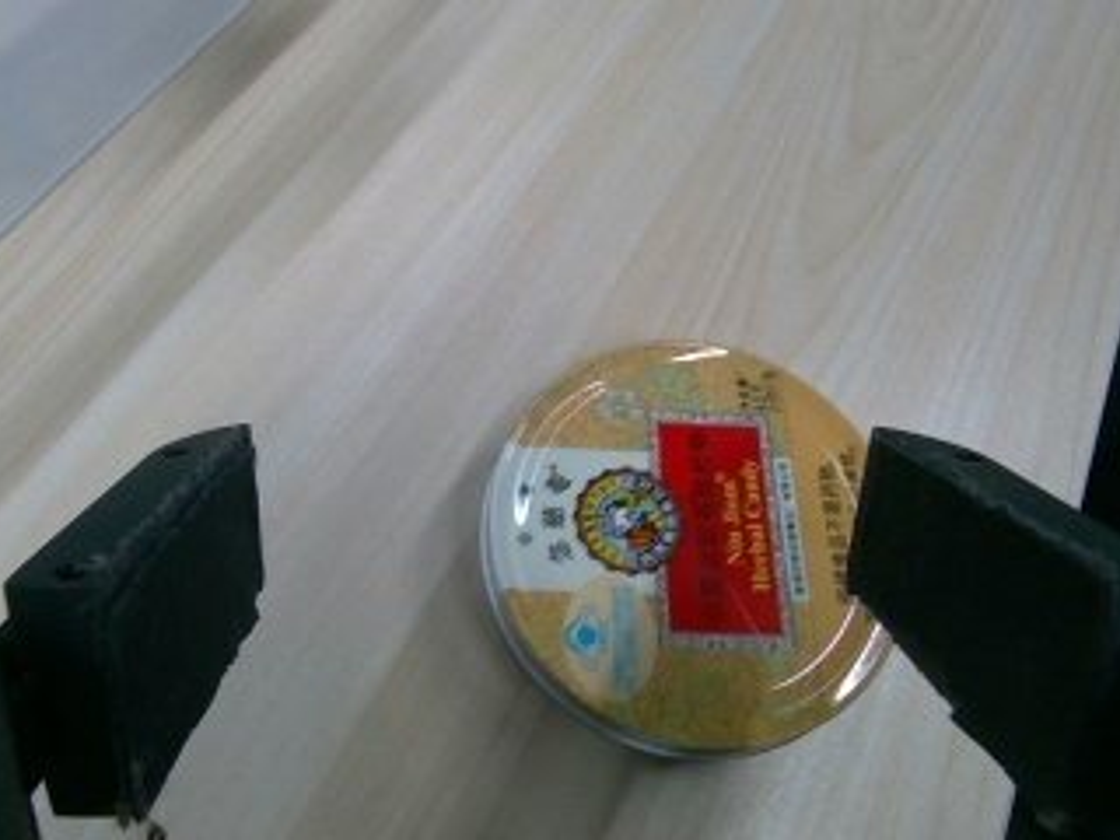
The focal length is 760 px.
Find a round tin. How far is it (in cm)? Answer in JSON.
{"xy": [684, 561], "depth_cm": 12.3}
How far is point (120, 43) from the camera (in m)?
0.200
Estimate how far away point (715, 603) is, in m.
0.121
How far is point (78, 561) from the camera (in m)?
0.065
